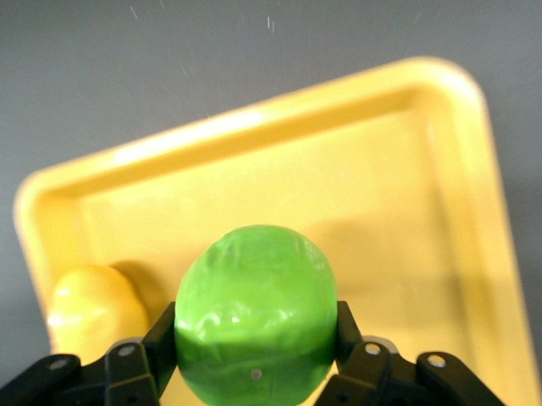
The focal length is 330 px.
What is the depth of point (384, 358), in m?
0.107
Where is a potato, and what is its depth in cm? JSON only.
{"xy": [93, 309], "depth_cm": 21.6}
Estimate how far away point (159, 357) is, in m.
0.122
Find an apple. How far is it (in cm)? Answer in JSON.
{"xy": [254, 314], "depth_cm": 11.6}
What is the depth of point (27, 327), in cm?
29.3
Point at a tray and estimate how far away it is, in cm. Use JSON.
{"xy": [381, 194], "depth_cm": 21.8}
